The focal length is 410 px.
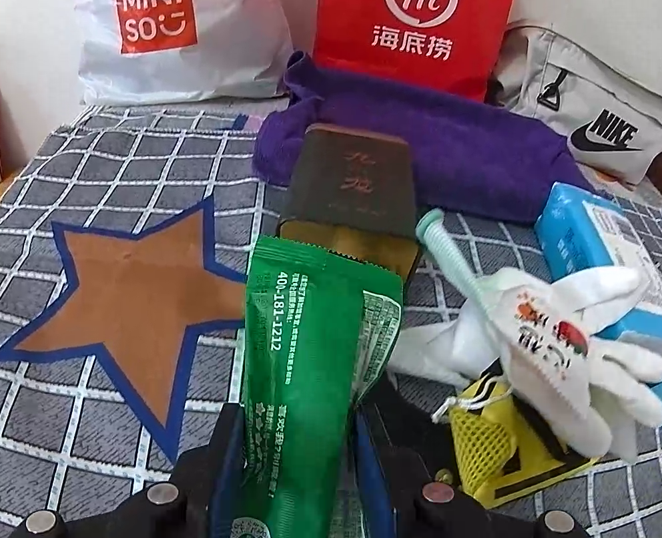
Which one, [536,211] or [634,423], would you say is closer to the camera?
[634,423]

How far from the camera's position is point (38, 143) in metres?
0.589

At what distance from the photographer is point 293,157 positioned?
0.312 metres

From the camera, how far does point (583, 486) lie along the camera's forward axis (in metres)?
0.188

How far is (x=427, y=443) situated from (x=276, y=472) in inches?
4.56

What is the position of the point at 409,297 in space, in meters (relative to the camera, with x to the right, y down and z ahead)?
(0.052, 0.018, 0.268)

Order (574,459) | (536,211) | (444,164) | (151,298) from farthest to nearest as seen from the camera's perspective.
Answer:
(444,164) > (536,211) > (151,298) > (574,459)

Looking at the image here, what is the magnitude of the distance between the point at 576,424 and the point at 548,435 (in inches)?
1.84

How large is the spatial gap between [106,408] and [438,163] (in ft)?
1.163

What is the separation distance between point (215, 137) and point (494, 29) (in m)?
0.355

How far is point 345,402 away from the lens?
110mm

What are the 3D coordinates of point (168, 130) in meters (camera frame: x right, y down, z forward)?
(-0.158, -0.141, 0.370)

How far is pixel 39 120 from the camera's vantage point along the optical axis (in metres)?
0.559

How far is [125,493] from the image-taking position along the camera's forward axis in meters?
0.154

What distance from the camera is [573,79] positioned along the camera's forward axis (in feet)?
1.452

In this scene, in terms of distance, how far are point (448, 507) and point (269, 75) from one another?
0.454 m

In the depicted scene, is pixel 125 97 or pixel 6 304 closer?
pixel 6 304

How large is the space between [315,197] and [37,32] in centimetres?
61.0

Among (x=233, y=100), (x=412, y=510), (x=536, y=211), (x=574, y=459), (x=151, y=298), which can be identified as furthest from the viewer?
(x=233, y=100)

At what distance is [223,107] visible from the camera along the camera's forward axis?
1.378 feet

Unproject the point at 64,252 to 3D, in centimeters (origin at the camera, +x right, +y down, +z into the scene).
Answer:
(-18.5, -1.6, 24.4)

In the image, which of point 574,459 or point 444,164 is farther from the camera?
point 444,164

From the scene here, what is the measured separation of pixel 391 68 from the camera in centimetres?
45.8
